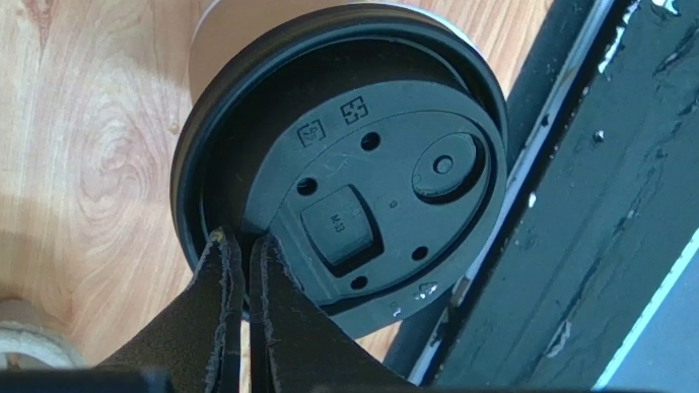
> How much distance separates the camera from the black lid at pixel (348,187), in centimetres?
15.2 centimetres.
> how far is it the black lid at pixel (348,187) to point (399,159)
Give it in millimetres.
13 millimetres.
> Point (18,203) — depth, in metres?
0.246 metres.
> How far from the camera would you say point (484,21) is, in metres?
0.284 metres.
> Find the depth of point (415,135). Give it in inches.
5.9 inches.
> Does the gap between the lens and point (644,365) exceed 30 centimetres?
Yes.
